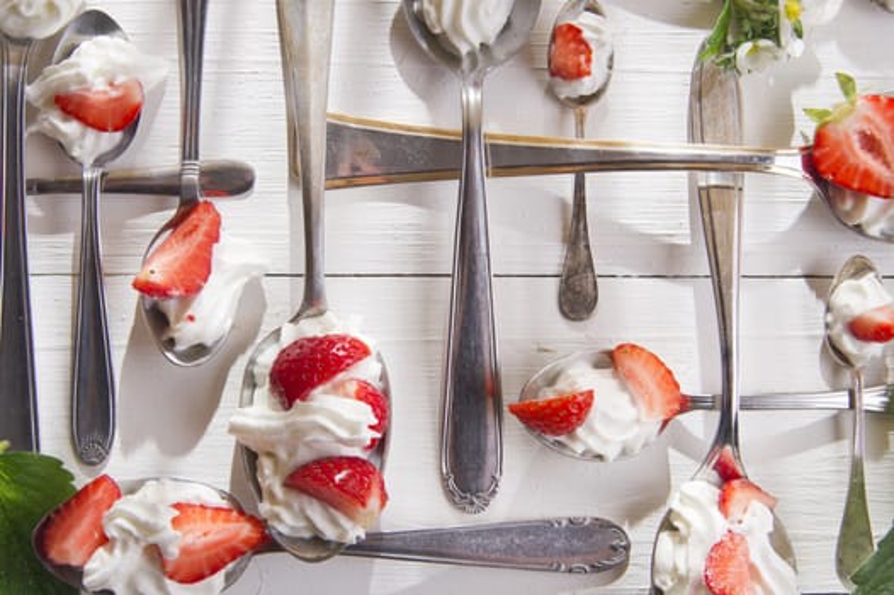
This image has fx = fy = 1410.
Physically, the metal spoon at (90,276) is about 5.6 inches in length.
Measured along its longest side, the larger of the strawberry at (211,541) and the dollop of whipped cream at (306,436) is the dollop of whipped cream.
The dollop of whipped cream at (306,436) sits 16.6 inches from the camera.
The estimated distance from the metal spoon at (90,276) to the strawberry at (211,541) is 3.7 inches.
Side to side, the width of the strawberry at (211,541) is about 0.8 inches.
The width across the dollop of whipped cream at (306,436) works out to 1.8 inches.
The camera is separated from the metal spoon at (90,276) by 17.7 inches.
